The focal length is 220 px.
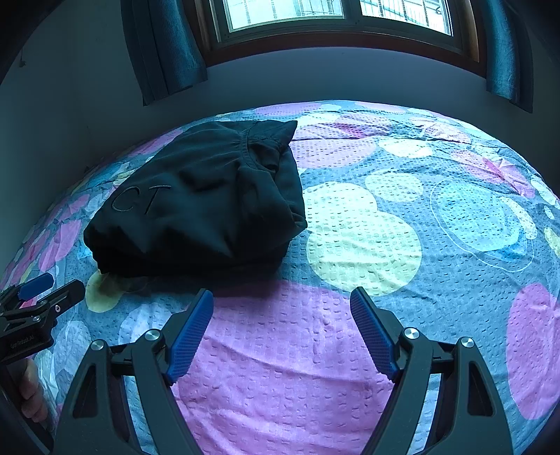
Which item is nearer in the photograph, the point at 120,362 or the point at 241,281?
the point at 120,362

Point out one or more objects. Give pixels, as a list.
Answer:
- window [335,13]

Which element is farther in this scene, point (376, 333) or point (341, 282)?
point (341, 282)

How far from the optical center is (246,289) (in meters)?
0.169

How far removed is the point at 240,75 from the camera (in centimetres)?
62.2

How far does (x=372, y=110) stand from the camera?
408mm

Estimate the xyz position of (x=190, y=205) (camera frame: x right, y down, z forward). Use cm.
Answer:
(-8.5, -3.1, 18.7)

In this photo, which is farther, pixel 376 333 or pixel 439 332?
pixel 439 332

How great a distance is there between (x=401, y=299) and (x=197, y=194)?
8.06 inches

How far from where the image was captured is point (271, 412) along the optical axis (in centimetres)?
9.8

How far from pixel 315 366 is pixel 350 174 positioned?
234mm

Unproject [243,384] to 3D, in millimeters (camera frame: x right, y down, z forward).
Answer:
(-25, 92, 114)

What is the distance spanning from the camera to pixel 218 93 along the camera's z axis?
2.199ft

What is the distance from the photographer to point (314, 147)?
34.1 cm

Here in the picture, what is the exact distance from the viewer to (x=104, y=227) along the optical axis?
163mm

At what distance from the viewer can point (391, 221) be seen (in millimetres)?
200

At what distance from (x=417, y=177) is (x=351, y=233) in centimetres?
14.8

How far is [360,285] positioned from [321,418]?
0.328 ft
